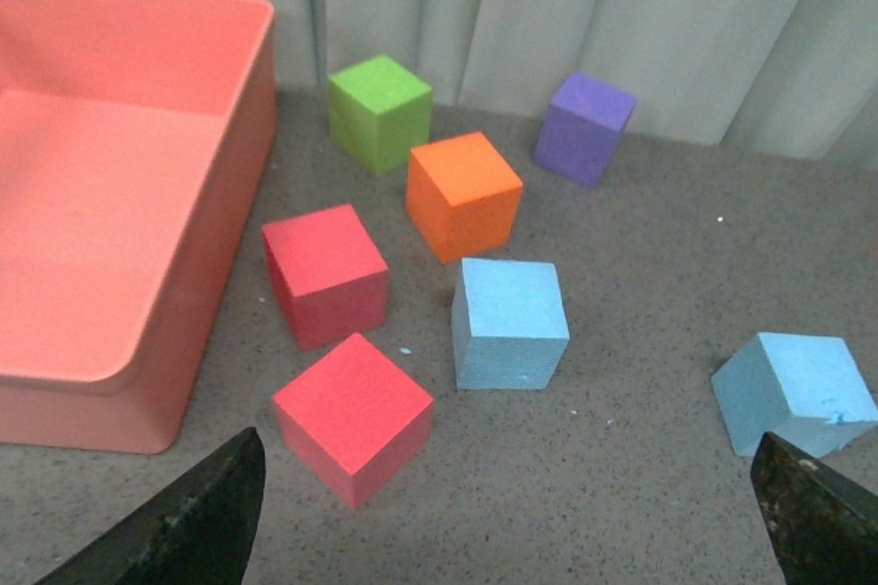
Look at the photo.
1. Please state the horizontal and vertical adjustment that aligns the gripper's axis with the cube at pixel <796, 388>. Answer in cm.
It's 19.4 cm to the right and 12.5 cm down in the gripper's frame.
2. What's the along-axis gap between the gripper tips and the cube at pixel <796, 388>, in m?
About 0.203 m along the axis.
